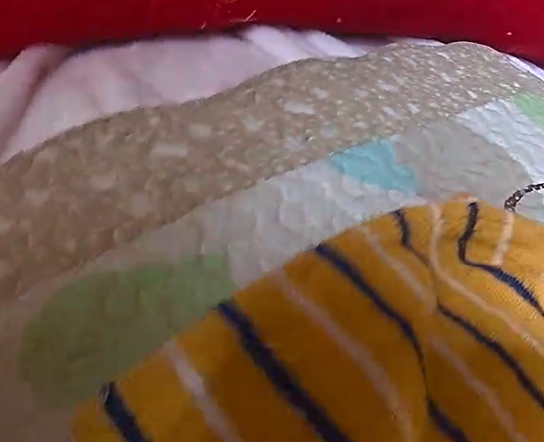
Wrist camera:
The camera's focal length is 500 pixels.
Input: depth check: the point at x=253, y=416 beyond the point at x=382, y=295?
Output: No.
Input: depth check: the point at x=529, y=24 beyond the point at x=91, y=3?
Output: Yes.
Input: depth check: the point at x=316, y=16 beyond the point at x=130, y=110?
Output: Yes.
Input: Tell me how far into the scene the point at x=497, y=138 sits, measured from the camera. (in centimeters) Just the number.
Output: 35.5
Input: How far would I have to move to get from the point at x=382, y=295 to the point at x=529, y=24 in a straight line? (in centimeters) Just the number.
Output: 55.3
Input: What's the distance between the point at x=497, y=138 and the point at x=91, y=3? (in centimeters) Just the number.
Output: 30.9
